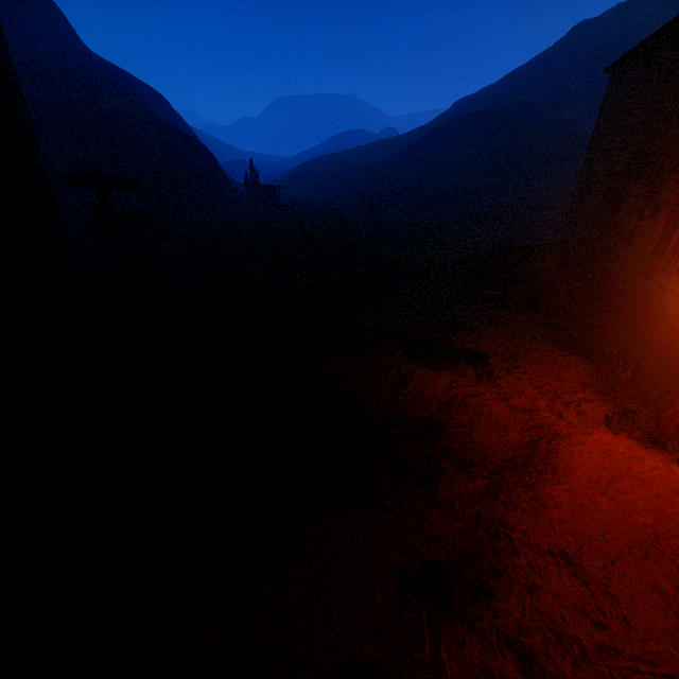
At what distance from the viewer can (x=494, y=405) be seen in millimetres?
5824

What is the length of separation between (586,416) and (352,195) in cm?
3978

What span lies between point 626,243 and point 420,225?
15424mm

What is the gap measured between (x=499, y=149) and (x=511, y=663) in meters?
41.2

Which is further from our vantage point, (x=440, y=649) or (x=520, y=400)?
(x=520, y=400)

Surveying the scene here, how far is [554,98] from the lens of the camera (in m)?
38.2

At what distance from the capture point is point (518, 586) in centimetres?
326

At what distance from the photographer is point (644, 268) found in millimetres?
8281

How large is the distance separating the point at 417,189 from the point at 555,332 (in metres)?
31.4

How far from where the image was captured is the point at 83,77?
97.6ft

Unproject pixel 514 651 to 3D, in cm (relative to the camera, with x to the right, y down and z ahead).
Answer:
(144, 258, 281)

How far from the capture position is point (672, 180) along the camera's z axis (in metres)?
7.80

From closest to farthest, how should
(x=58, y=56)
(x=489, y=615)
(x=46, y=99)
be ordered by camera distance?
(x=489, y=615), (x=46, y=99), (x=58, y=56)

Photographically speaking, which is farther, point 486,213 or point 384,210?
point 384,210

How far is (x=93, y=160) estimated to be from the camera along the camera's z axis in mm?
22312

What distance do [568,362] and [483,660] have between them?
20.5 ft

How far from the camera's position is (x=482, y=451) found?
484 cm

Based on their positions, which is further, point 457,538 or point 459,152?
point 459,152

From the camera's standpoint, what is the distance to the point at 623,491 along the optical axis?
4.30m

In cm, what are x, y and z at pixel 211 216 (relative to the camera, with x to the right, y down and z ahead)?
(-896, -858, 2378)

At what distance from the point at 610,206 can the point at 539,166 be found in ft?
74.9

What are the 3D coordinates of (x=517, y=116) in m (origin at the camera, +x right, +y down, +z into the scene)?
(18.32, -23.02, 35.00)

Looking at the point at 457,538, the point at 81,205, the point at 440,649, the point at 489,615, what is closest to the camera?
the point at 440,649
